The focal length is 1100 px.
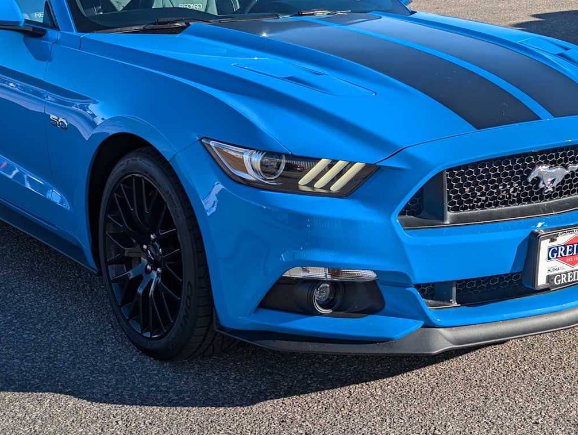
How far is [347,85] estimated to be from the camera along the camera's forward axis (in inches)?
144

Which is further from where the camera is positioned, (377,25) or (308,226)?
(377,25)

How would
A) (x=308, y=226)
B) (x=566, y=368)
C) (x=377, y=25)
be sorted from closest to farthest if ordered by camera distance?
1. (x=308, y=226)
2. (x=566, y=368)
3. (x=377, y=25)

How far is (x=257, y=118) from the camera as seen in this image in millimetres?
3418

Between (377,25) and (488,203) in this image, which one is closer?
(488,203)

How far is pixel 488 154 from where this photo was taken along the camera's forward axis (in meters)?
3.37

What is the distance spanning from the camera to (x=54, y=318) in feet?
14.3

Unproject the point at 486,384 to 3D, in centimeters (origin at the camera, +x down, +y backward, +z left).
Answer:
(57, -378, -67)

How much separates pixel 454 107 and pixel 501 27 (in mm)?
1365

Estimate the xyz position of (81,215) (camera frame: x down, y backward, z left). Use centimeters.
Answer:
(-1, -420, 80)

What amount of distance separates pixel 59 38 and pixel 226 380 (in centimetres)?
156

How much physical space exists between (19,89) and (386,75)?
1614 millimetres

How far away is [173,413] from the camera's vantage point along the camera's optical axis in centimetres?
358

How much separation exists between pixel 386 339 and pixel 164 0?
2.00 metres

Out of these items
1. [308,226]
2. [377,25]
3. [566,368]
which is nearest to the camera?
[308,226]

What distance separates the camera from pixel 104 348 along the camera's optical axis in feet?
13.4

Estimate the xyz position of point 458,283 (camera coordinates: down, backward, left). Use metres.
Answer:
(0.21, -3.48, -0.54)

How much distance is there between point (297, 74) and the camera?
3730mm

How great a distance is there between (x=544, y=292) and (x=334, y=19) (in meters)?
1.69

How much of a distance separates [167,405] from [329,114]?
110 cm

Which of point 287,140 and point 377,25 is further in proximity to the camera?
point 377,25

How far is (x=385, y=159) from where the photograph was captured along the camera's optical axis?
3.31 meters

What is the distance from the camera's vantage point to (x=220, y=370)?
388cm
